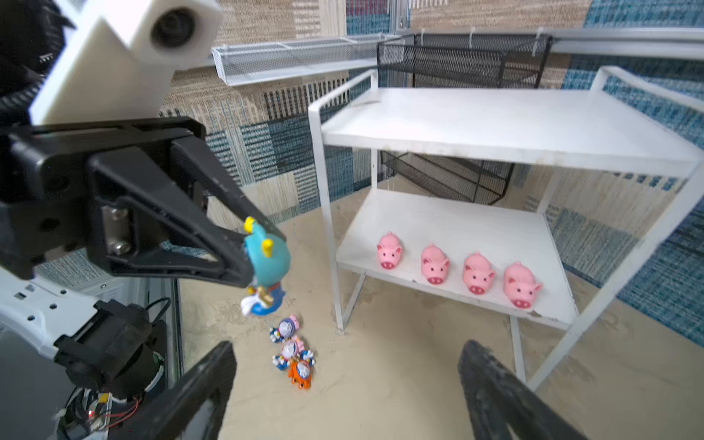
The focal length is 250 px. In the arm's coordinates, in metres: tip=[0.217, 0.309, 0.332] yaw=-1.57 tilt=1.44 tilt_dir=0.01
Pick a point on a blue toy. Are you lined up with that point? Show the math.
Blue toy: at (265, 248)
Where the gripper would land if lowered straight down: below the picture
Error right in the picture: about -0.038 m
Error up in the picture: about 0.043 m
Picture right, in the arm's axes = (cos(yaw), sin(yaw)) = (cos(-1.57), sin(-1.57)) = (0.001, -1.000)
Picture up, in the arm's axes = (-sin(yaw), cos(yaw)) = (1.000, 0.001)
Move = error right * picture right + error up * picture up = -0.038 * (0.001, -1.000) + 0.043 * (1.000, 0.001) = (0.043, 0.038) m
Target = tip + move = (0.217, 0.309) + (0.043, 0.038) = (0.260, 0.347) m
Distance to move = sqrt(0.043^2 + 0.038^2) = 0.057 m
Lined up (within 0.02 m)? 0.057 >= 0.02, so no
